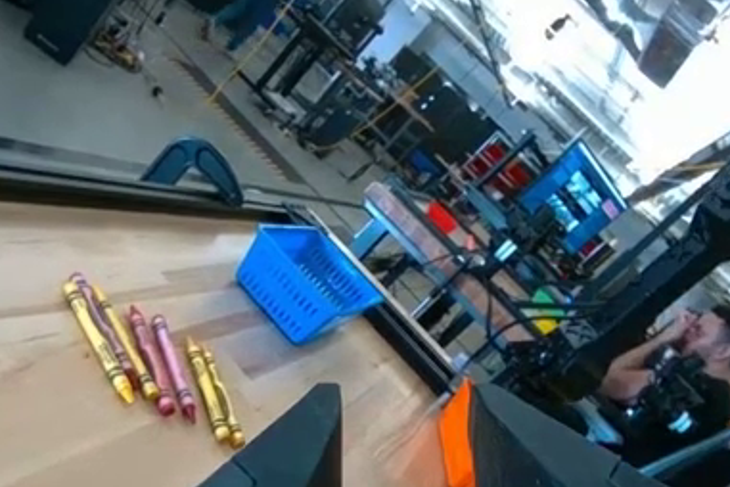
When the yellow crayon at pixel (115, 376) and the blue basket at pixel (299, 277) are compared by distance to the fingertips, the closer is the yellow crayon.
The red crayon at pixel (146, 344) lies ahead of the gripper tips, along the gripper axis, by 10.5 in.
To reach the red crayon at pixel (146, 344), the hand has to go left.
